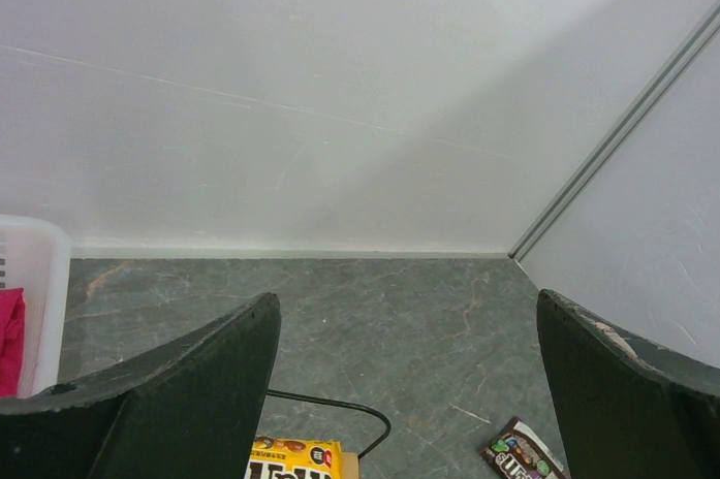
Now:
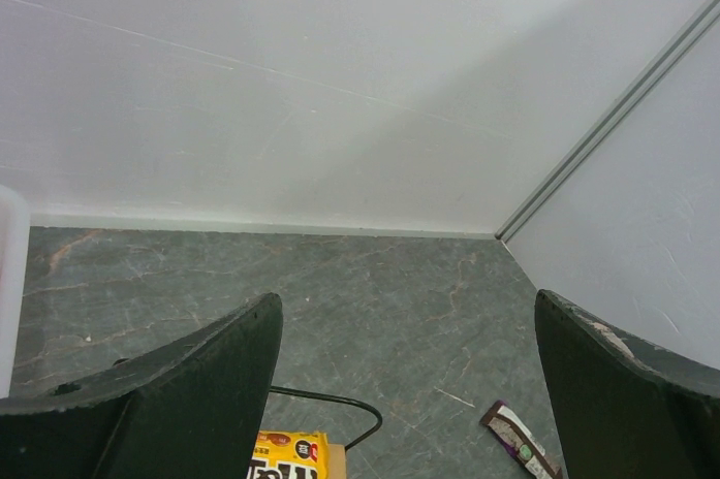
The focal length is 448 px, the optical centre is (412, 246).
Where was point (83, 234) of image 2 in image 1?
[115, 265]
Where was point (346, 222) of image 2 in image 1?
[361, 246]
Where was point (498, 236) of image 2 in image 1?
[511, 255]
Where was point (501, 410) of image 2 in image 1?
[517, 426]
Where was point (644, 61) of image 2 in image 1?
[644, 79]
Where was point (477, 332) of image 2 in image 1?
[492, 350]
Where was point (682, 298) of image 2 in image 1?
[697, 310]
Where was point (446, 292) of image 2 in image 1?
[460, 311]
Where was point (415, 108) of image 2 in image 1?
[422, 135]
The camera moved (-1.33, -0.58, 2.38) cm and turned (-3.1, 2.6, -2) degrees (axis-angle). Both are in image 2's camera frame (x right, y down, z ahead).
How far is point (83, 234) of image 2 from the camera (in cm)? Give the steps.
Match in image 1: (115, 265)
Lens distortion: small
Corrected for the turn = (115, 265) rotated by (3.1, -2.6, 2) degrees = (85, 230)
Shift in y = 230 − 234 = -4 px, too small to triangulate
Depth by eye ≈ 51.4 cm
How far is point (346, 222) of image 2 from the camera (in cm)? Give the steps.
Match in image 1: (361, 246)
Lens distortion: small
Corrected for the turn = (361, 246) rotated by (3.1, -2.6, 2) degrees = (341, 220)
Shift in x = 341 − 346 = -5 px, too small to triangulate
Depth by eye ≈ 77.7 cm
